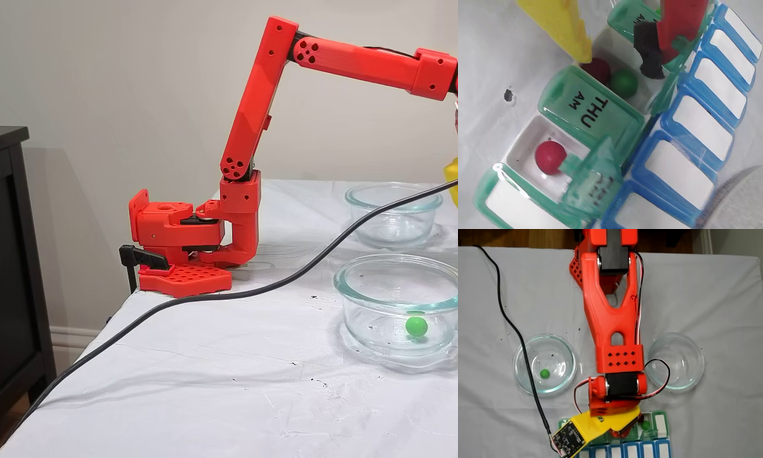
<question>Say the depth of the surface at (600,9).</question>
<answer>17.6 cm</answer>
